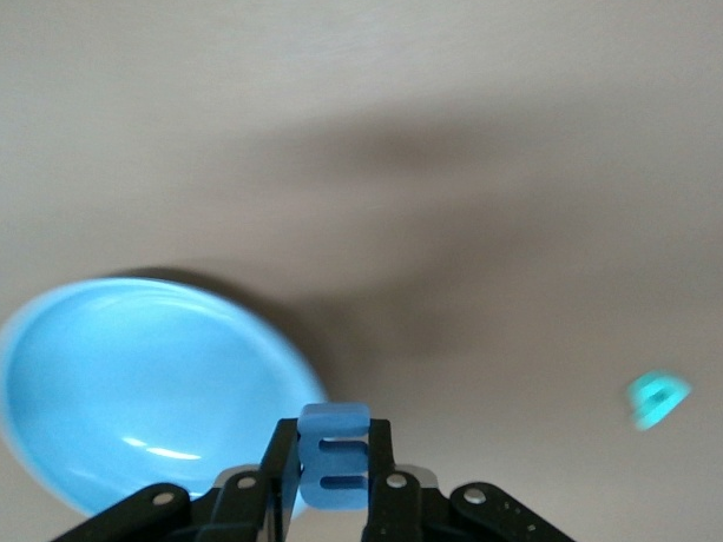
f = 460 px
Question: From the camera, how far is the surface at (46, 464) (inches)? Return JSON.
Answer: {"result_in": 11.2}

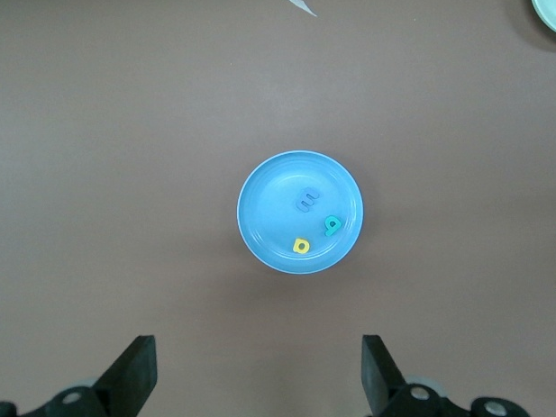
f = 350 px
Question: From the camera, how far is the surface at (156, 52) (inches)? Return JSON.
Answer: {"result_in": 21.2}

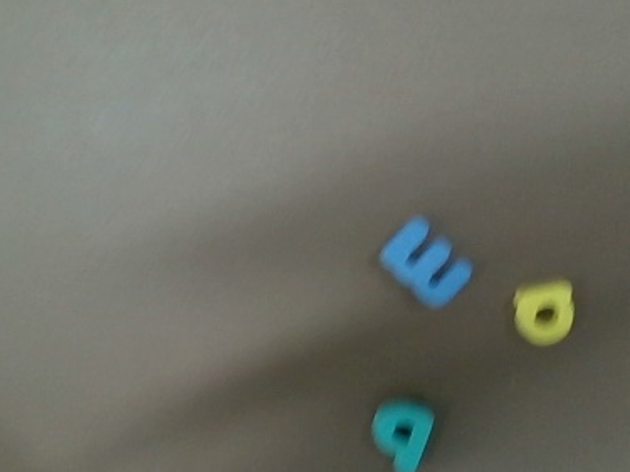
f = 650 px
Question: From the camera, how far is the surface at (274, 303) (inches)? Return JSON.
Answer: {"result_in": 11.3}

